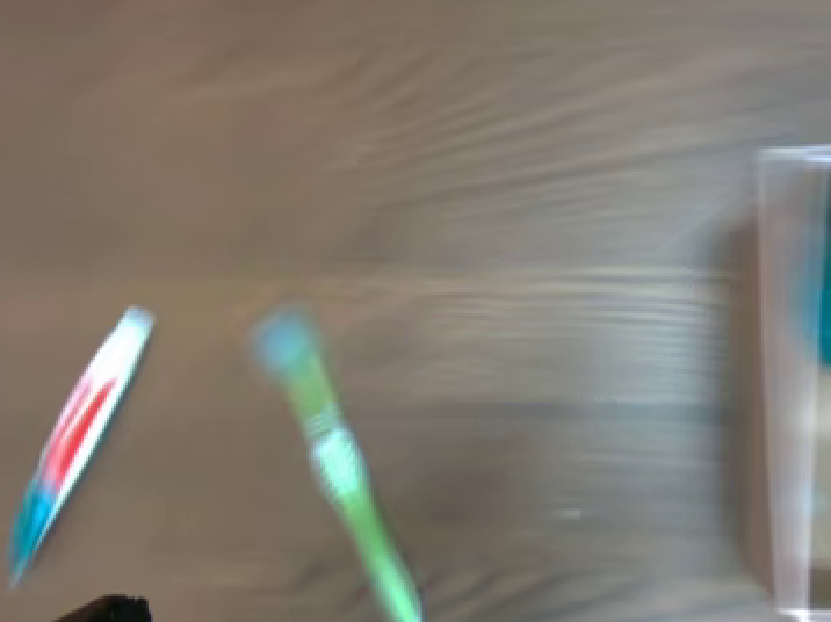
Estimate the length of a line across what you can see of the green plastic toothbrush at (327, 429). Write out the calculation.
Actual span ≈ 18.7 cm
Edge pixels: (272, 317), (421, 616)
Span in the image = √((421 − 272)² + (616 − 317)²) = 334 px
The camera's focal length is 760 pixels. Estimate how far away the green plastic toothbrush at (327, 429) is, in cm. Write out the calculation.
Depth = focal length × actual span / span in the image = 760 × 18.7 / 334 = 42.6 cm
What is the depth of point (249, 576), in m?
0.422
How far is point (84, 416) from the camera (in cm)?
43.6
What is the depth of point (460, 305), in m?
0.420
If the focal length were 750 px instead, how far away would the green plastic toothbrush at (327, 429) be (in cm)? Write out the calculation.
Depth = focal length × actual span / span in the image = 750 × 18.7 / 334 = 42.0 cm
